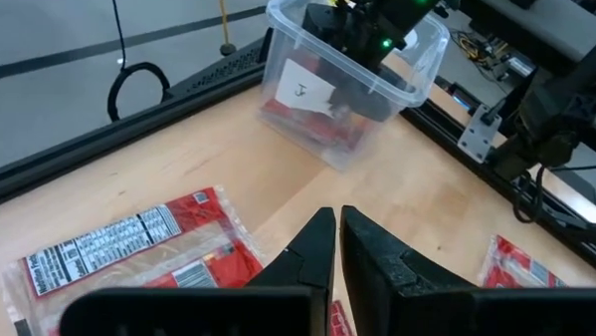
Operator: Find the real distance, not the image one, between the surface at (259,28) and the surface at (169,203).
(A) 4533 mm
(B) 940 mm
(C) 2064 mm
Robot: (C) 2064 mm
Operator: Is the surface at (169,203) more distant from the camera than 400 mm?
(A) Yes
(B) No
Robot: (B) No
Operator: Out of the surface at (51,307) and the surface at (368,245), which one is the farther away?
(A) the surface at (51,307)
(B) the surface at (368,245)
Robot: (A) the surface at (51,307)
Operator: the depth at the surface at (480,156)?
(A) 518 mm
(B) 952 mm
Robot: (A) 518 mm
